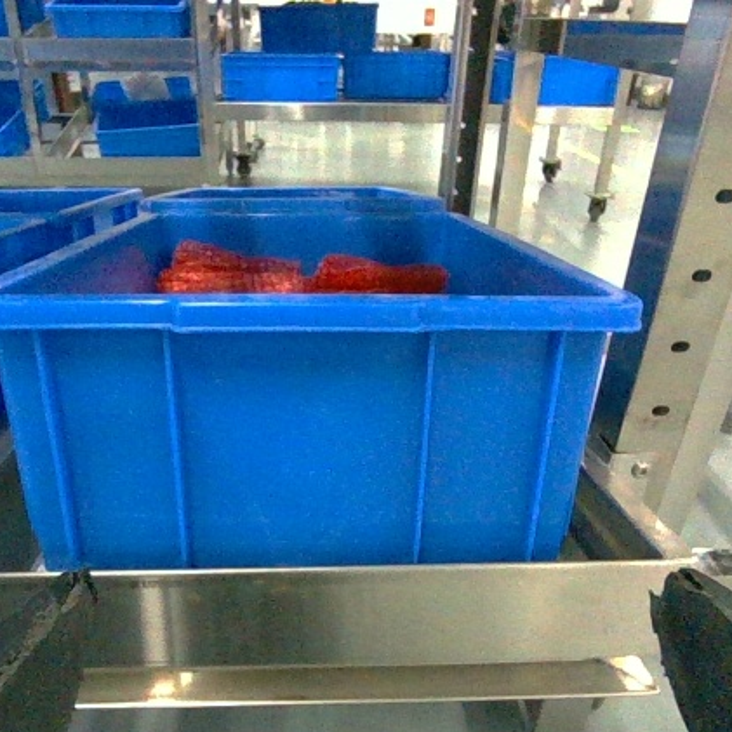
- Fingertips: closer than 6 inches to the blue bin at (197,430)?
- No.
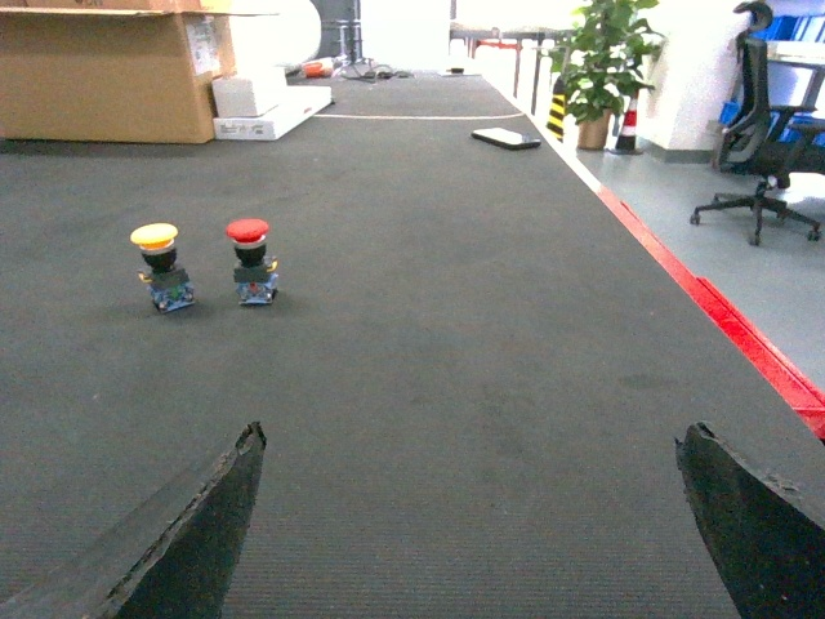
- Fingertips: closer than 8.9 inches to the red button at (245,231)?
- No.
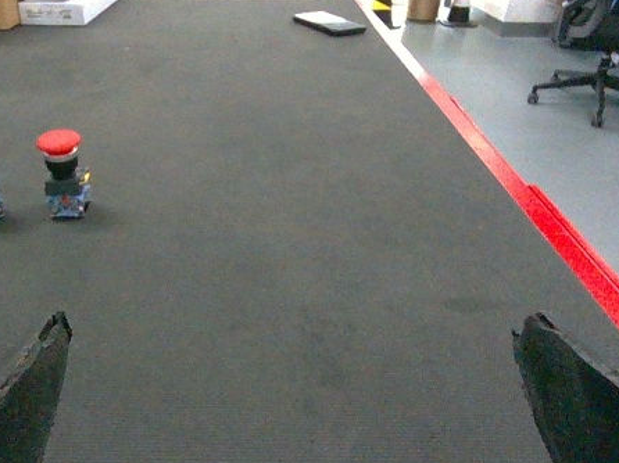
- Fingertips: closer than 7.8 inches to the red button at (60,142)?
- No.
